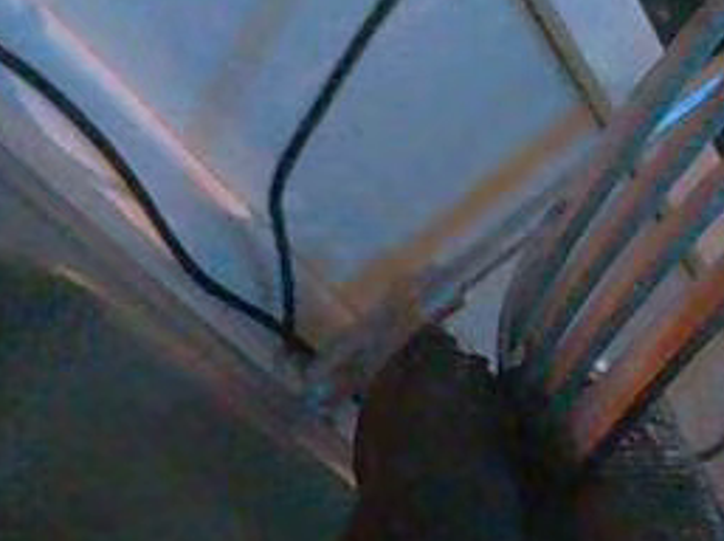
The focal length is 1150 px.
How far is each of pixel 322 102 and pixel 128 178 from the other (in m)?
0.10

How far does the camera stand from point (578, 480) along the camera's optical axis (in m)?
0.07

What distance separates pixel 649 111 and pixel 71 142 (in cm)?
40.9

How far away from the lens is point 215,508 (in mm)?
493

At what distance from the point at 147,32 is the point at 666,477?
1.421 ft

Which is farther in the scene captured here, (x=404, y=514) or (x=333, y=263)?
(x=333, y=263)

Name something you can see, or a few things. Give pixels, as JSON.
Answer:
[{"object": "tines", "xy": [688, 187]}]

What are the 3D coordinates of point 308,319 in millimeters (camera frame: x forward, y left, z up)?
(569, 27, -27)

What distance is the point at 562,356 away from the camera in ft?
0.28

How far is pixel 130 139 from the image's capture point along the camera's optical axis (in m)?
0.49

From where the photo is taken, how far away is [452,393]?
8.2cm

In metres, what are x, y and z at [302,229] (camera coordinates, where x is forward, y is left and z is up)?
(0.560, 0.030, 0.018)

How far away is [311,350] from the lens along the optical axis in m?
0.56

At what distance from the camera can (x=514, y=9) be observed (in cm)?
52.7

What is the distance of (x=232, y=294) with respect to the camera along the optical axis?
0.54m

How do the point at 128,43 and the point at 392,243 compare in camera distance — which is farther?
the point at 392,243
